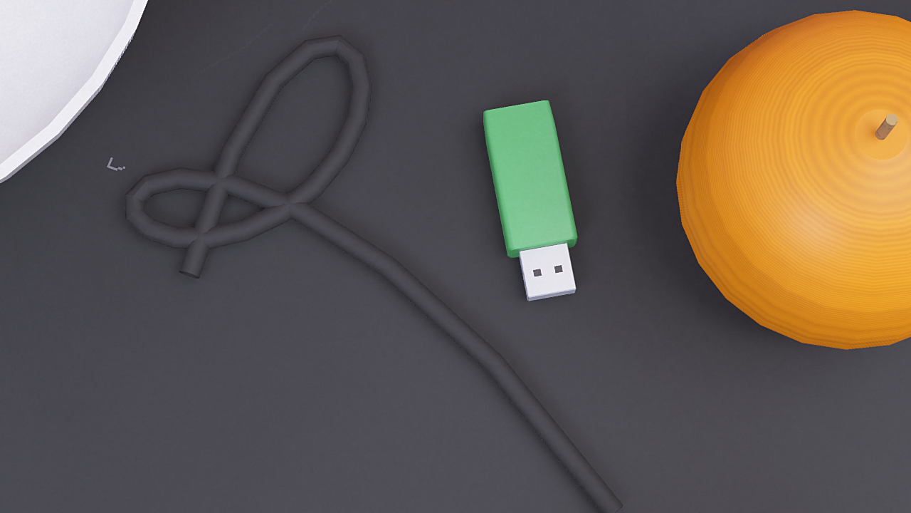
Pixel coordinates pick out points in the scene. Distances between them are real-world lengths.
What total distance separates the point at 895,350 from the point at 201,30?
0.634 feet

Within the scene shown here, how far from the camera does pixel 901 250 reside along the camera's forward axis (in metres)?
0.374

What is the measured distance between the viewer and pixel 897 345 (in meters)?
0.436

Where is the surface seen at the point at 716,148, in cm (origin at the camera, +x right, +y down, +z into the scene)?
(5.7, -2.4, 38.9)

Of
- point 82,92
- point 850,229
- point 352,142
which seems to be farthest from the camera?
point 352,142

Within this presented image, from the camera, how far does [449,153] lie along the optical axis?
1.470ft

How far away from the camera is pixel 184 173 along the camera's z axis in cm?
44.2

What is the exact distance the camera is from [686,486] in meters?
0.428

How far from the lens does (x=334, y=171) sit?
44.2cm

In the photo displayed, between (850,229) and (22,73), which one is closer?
(850,229)

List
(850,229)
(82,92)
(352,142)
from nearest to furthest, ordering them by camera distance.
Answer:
(850,229), (82,92), (352,142)

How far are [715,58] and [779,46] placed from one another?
0.062m

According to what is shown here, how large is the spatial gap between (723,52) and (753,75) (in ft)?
0.215

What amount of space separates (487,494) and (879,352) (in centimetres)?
10.3

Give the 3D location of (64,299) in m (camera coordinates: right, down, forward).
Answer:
(-0.097, 0.011, 0.440)

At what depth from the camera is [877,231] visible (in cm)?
37.3

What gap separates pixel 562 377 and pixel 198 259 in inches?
3.72

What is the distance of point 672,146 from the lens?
448 mm

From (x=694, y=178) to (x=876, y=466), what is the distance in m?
0.090

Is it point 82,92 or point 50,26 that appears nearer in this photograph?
point 82,92

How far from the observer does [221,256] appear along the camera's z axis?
44.2 centimetres

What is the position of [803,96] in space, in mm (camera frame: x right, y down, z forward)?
(75, -34, 379)
